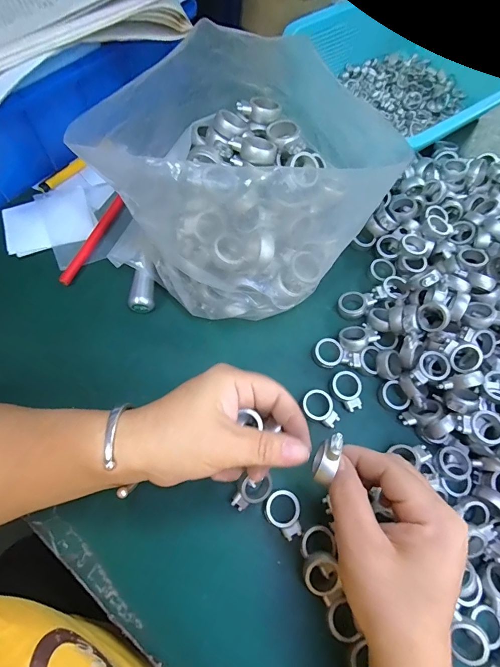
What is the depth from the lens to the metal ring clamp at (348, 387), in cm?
31.3
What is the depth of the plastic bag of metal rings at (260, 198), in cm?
28.5
